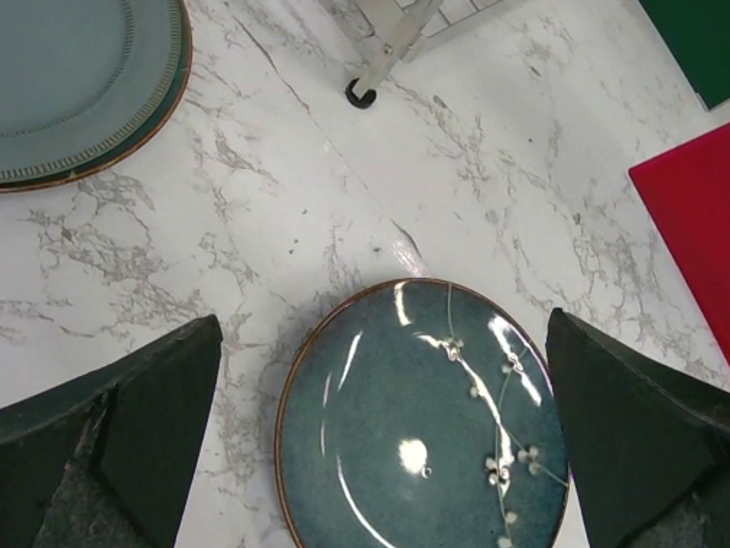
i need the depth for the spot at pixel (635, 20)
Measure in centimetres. The spot at pixel (635, 20) sits about 63.1 centimetres away.
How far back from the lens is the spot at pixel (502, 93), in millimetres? Roughly 506 millimetres.
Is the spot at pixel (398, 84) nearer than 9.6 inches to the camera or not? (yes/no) no
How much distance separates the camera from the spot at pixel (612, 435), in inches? I'd estimate 4.1 inches.
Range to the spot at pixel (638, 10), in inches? Its depth is about 25.2 inches.
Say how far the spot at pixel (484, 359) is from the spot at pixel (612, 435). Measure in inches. Roughly 12.0 inches.
